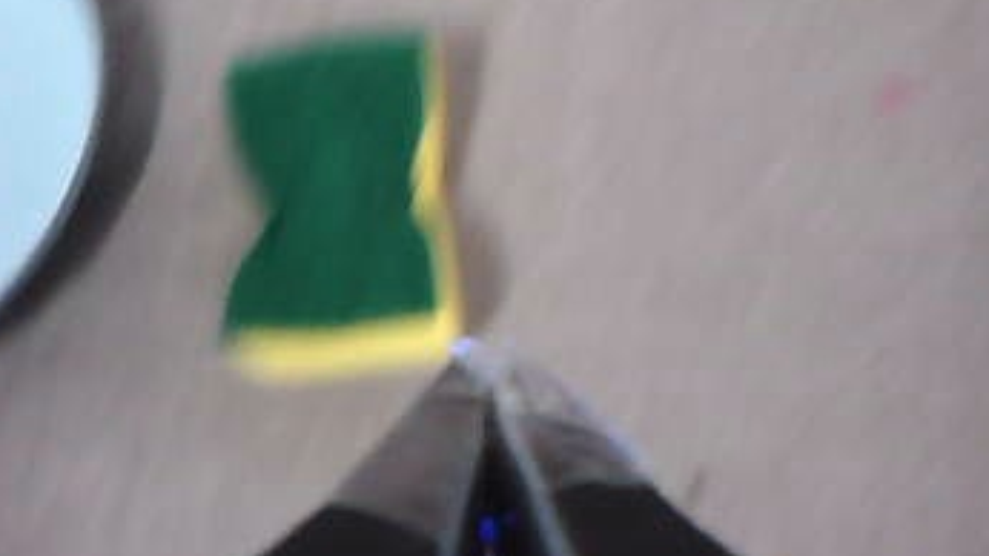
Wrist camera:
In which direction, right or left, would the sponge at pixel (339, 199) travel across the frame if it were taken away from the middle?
left
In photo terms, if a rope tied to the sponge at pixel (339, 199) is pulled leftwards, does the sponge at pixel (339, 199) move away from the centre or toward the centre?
away from the centre
